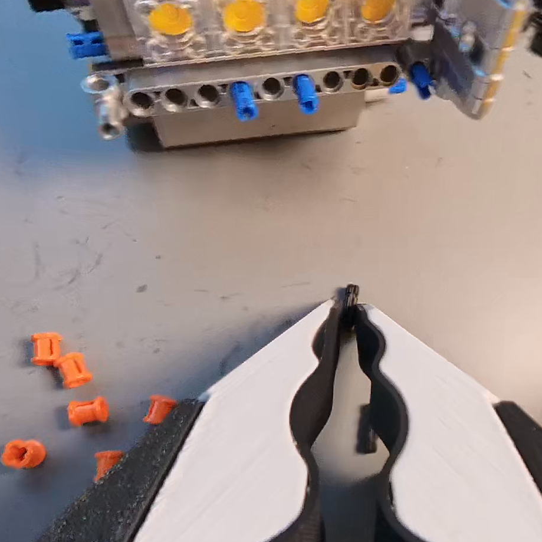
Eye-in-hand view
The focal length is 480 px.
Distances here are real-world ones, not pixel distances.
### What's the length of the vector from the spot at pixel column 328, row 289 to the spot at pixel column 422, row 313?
3.2 centimeters.

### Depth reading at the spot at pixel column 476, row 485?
6.8 centimeters.

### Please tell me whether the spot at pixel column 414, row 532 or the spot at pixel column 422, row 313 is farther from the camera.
The spot at pixel column 422, row 313.

